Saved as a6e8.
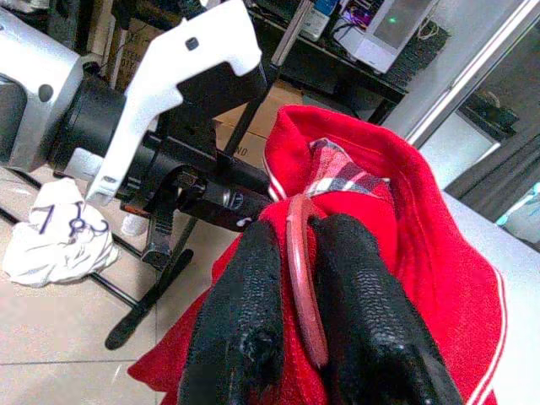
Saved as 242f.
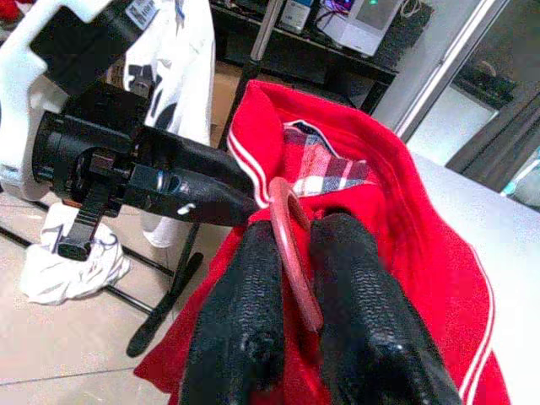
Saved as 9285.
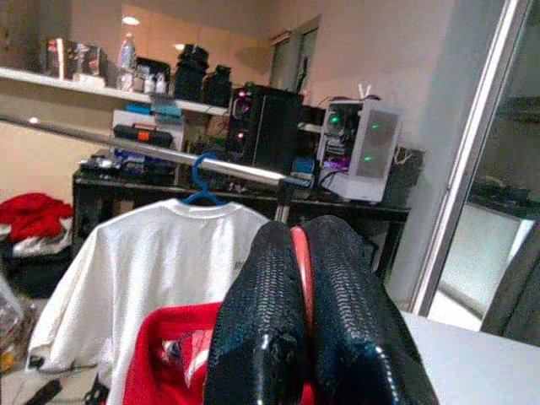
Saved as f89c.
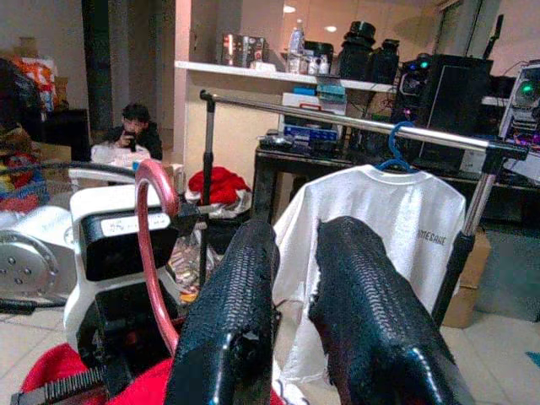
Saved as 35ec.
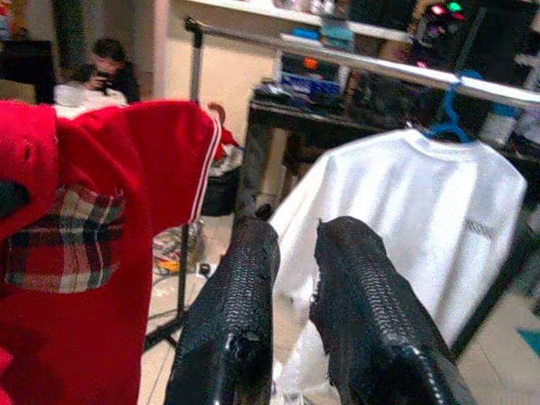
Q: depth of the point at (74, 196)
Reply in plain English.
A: Depth: 0.278 m.
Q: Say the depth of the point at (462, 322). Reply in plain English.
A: Depth: 0.564 m.
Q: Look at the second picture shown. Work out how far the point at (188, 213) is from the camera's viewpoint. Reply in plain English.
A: Close to 0.156 m.
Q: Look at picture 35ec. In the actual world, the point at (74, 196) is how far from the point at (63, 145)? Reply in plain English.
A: approx 0.042 m
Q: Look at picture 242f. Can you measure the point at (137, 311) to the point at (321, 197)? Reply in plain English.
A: I'd say 0.932 m.
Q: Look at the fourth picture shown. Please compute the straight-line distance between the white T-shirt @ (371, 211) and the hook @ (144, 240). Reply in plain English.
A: 0.588 m
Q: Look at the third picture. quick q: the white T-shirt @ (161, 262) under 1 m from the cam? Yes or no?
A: Yes.
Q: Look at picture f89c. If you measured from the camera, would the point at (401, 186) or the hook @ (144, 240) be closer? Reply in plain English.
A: Looks like the hook @ (144, 240).
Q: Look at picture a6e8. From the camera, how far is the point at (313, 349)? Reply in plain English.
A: It's roughly 0.066 m from the lens.
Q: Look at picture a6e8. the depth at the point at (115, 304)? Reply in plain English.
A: I'd say 0.892 m.
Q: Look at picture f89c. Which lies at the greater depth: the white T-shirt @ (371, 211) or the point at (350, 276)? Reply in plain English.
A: Looks like the white T-shirt @ (371, 211).
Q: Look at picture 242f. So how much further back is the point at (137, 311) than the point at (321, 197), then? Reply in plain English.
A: Close to 0.789 m.
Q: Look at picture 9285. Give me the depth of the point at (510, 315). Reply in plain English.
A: I'd estimate 1.251 m.
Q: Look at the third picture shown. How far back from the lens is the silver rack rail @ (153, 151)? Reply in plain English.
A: Its depth is about 0.636 m.
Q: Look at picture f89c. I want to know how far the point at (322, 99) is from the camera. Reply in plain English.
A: About 1.731 m from the camera.
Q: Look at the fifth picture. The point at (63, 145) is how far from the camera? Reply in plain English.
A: It's about 0.264 m away.
